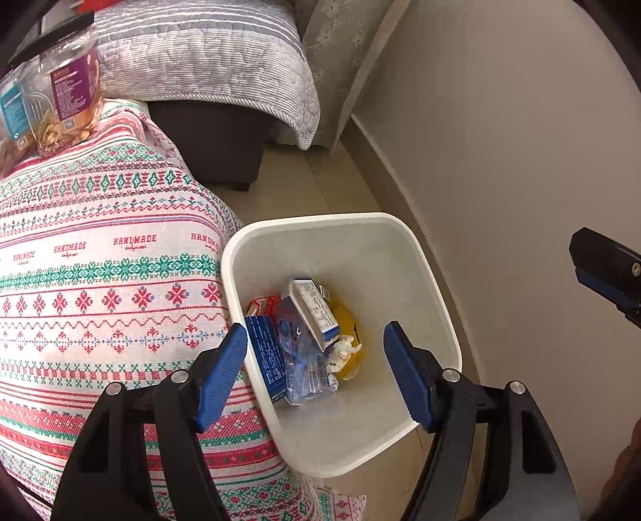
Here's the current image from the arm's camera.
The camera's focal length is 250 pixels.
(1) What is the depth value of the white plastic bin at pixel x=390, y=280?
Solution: The camera is 315 millimetres from the white plastic bin at pixel x=390, y=280.
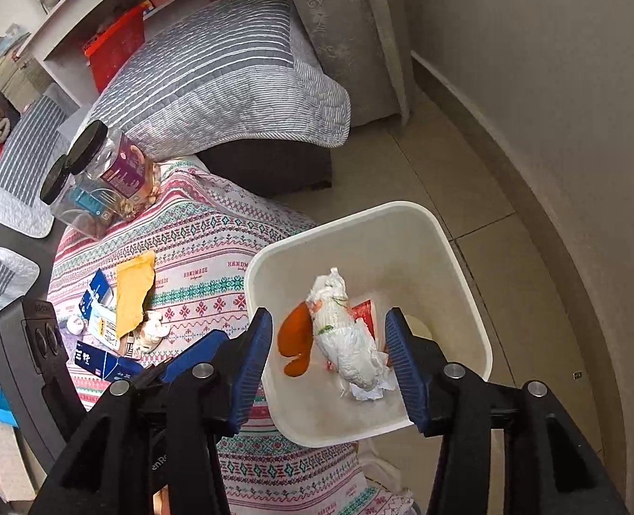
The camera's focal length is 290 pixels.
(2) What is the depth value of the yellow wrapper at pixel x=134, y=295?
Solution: The camera is 328 millimetres from the yellow wrapper at pixel x=134, y=295.
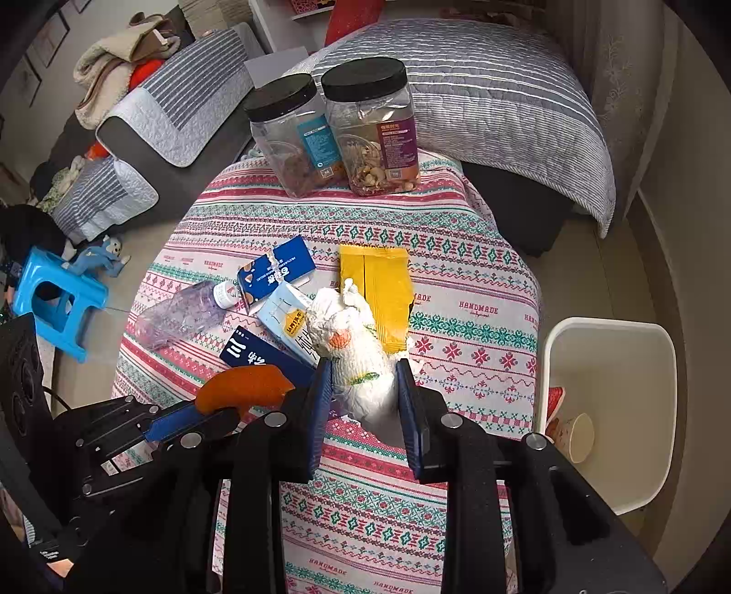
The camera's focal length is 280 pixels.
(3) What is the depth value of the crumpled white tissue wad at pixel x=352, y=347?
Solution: The camera is 112 millimetres from the crumpled white tissue wad at pixel x=352, y=347.
